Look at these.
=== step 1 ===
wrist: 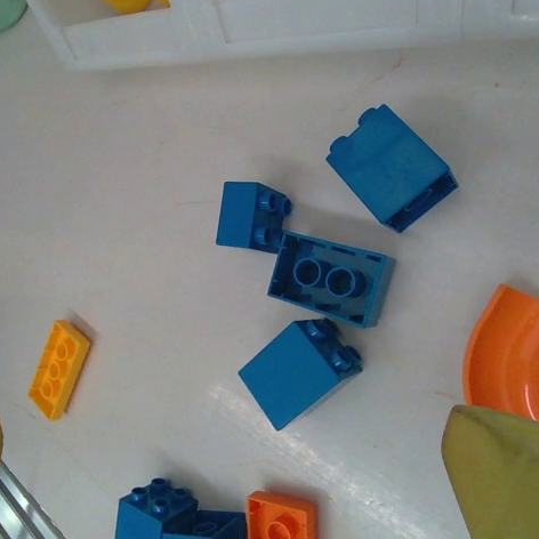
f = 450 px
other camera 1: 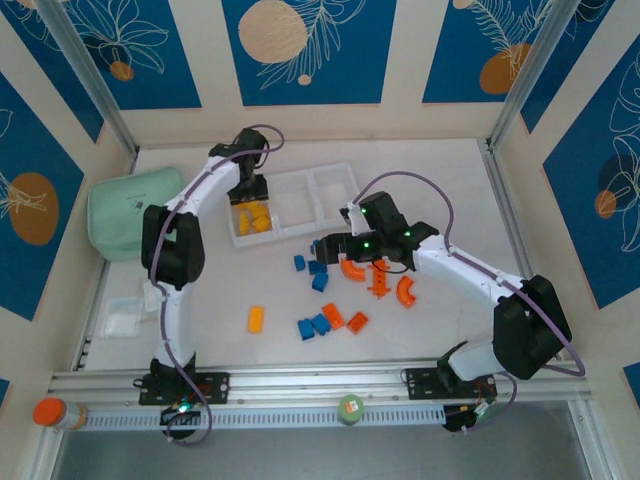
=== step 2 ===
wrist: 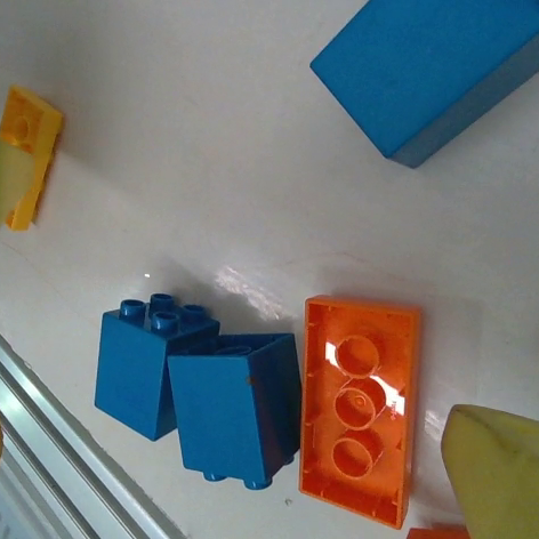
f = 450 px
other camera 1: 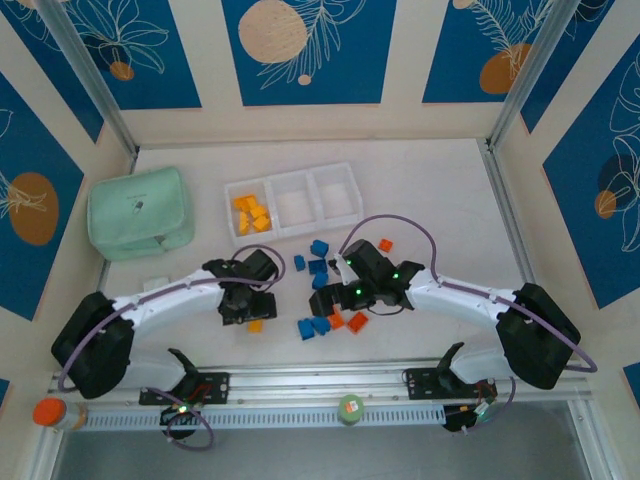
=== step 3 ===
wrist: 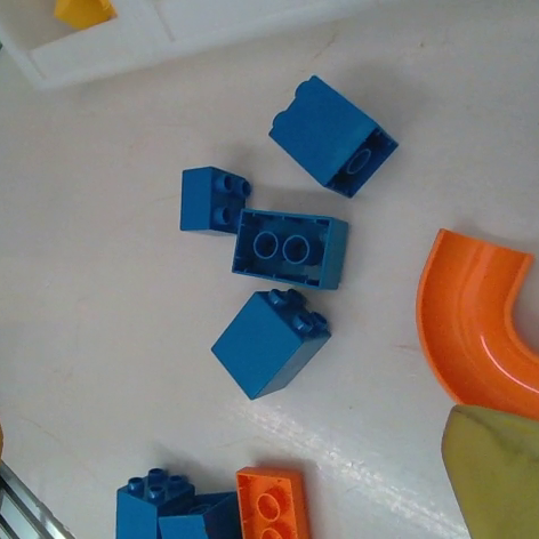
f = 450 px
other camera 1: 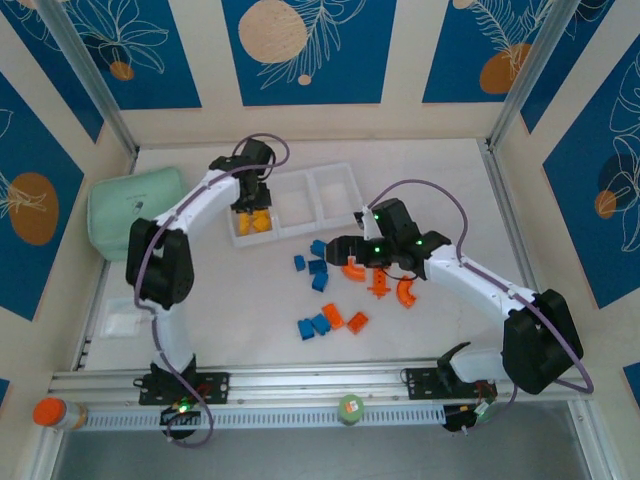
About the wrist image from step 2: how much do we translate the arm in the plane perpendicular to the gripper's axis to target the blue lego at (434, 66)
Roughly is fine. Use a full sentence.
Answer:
The end effector points straight at the blue lego at (434, 66) after shifting 45mm to the right and 67mm up.
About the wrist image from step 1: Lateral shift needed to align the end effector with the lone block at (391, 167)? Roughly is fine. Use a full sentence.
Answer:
The left/right displacement of the lone block at (391, 167) relative to the tool tip is 67mm to the right.
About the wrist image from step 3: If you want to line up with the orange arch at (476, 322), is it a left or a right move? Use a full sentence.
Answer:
To line up with the orange arch at (476, 322), the gripper must shift right.
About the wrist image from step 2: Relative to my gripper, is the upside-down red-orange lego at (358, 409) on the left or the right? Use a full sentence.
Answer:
With the gripper as reference, the upside-down red-orange lego at (358, 409) sits to the right.
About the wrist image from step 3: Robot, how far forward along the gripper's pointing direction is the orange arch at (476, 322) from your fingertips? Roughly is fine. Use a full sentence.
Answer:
Along where the gripper points, the separation between its tips and the orange arch at (476, 322) is 70mm.
